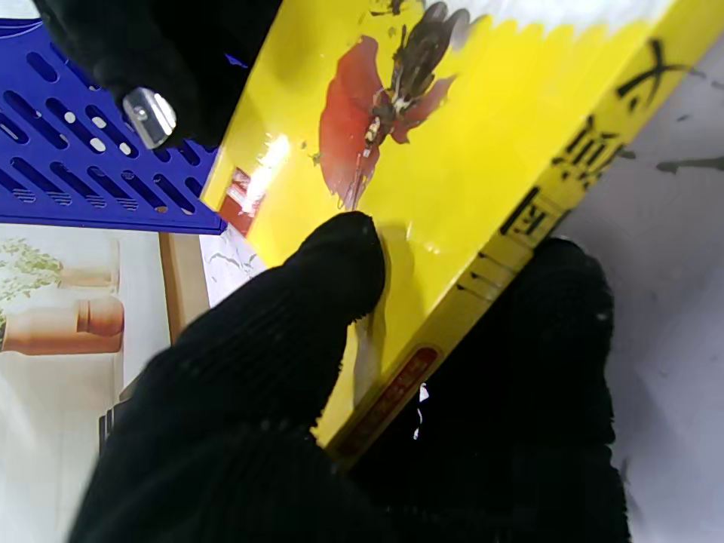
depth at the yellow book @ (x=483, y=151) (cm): 8.5
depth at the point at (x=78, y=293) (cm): 61.8
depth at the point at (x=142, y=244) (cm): 74.4
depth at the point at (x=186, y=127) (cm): 11.5
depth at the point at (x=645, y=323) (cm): 8.6
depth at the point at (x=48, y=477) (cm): 44.7
